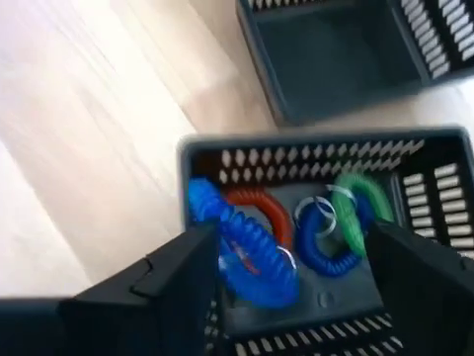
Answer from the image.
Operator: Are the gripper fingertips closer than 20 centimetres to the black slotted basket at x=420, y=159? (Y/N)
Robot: Y
